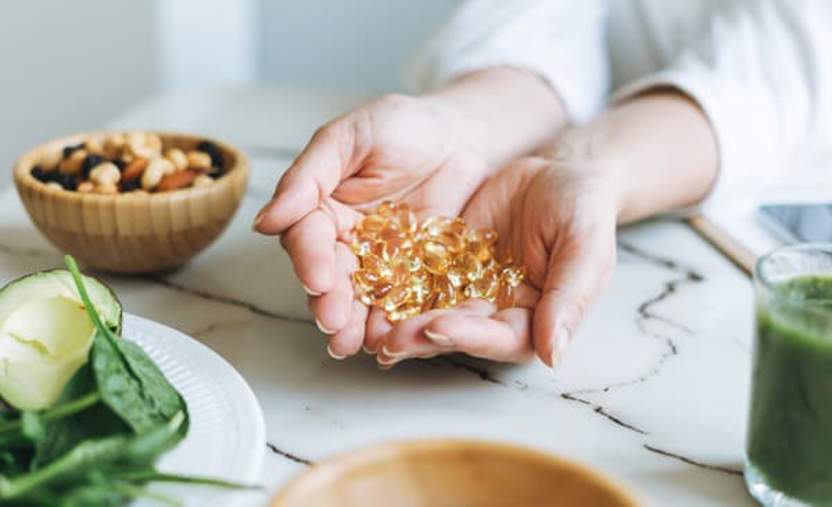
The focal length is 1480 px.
Looking at this photo, what's the depth of the wooden bowl at (x=131, y=212)?
[A] 50.8cm
[B] 81.5cm

[B]

